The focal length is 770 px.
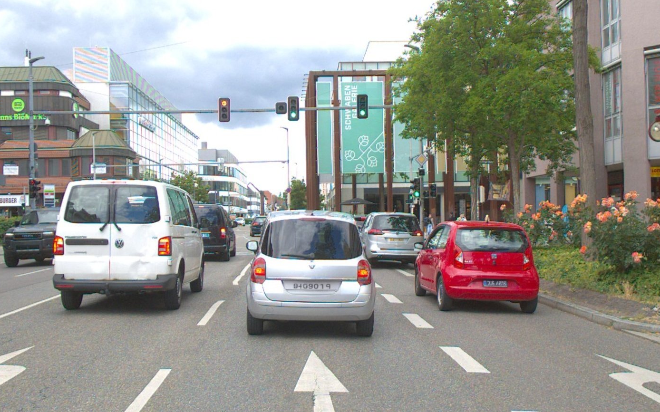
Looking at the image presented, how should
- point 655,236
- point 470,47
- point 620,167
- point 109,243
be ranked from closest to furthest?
point 109,243 < point 655,236 < point 470,47 < point 620,167

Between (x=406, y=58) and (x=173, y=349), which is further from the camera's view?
(x=406, y=58)

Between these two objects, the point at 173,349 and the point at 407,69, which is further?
the point at 407,69

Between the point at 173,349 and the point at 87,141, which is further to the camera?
the point at 87,141

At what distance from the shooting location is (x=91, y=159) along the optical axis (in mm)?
70932

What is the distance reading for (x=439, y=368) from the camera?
7829 millimetres

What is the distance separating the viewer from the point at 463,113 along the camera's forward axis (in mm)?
22899

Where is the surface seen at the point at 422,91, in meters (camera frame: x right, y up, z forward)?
(2.90, 3.44, 24.17)

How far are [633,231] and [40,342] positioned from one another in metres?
10.2

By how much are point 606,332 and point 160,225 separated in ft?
21.5

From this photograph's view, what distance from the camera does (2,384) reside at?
22.4 feet

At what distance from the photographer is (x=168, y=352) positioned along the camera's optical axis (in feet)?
27.6

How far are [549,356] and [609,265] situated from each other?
7794 millimetres

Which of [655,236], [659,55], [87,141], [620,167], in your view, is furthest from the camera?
[87,141]

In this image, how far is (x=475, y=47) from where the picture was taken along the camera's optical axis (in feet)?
72.2

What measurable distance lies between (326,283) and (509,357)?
227 cm

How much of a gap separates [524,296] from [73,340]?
6.96 m

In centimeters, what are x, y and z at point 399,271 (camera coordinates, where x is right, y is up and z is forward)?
(197, -178, 2194)

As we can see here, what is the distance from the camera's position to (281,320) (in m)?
9.30

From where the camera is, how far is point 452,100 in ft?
74.8

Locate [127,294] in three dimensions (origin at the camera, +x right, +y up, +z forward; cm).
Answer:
(-305, -127, 1151)

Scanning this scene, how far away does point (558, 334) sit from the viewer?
10.3m

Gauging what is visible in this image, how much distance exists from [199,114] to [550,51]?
16326mm
